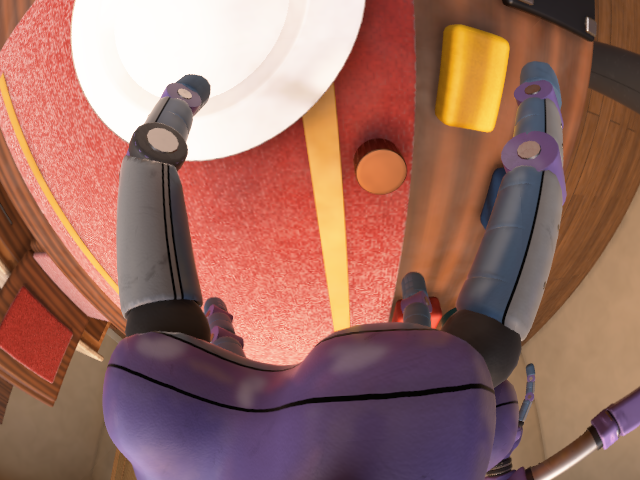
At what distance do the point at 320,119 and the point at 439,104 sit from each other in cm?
9.8

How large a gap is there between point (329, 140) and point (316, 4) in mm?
111

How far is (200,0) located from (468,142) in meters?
0.258

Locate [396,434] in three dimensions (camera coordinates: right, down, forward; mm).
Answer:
(9, 22, 22)

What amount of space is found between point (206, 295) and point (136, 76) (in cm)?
32.6

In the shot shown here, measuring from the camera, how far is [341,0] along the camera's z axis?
4.49 inches

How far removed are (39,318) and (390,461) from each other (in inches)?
62.71

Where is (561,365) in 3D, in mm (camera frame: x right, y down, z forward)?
(2656, 1380, 1688)

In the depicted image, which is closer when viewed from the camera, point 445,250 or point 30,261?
point 445,250

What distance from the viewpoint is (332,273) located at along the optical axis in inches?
12.55

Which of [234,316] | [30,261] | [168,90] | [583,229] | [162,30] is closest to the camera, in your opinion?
[168,90]

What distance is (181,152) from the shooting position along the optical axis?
3.01 inches

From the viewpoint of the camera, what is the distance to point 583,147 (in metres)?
0.802

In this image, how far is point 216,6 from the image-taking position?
121mm

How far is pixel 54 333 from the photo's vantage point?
757 mm

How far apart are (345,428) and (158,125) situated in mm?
100

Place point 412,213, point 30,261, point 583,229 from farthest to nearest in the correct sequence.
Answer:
point 583,229 > point 30,261 > point 412,213

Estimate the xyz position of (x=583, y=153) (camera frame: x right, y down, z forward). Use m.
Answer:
(1.456, -0.478, 0.824)

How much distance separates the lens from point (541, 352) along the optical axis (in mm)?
2098

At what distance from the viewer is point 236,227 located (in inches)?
10.95

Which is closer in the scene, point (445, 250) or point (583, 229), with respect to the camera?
point (445, 250)

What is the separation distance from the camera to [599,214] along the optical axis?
1.059 m

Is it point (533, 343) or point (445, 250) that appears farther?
point (533, 343)
